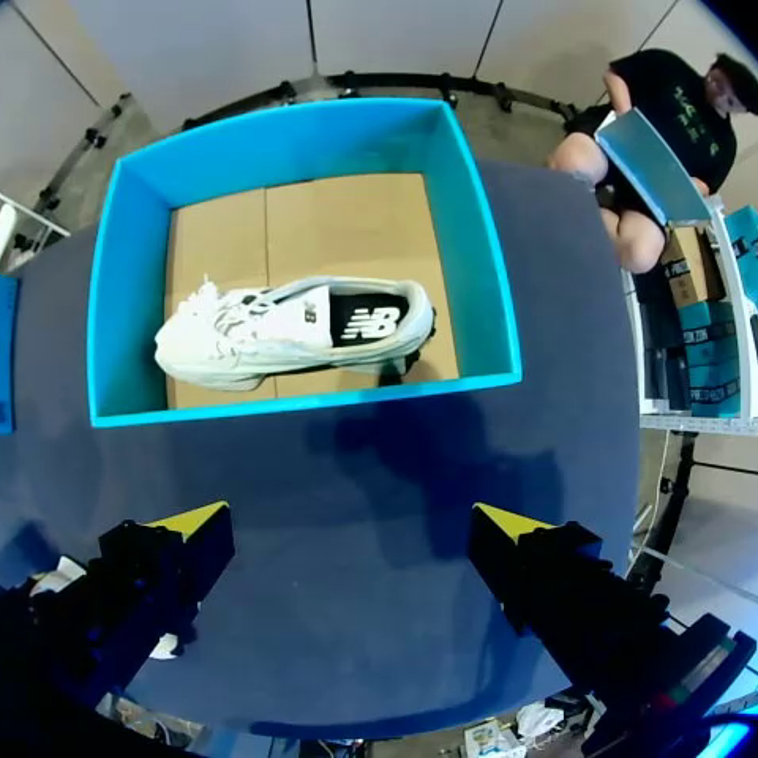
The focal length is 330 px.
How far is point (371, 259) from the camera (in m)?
0.375
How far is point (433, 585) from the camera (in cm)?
36.8
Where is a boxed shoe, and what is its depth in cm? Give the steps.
Location: (300, 332)
Opposite edges: (293, 282), (296, 372)
Size in pixels = √((296 − 293)² + (372 − 282)²) = 90 px
True size ≈ 7.9 cm
Distance = focal length × true size ÷ size in pixels = 330 × 7.9 ÷ 90 = 29.0 cm
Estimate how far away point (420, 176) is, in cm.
37.6
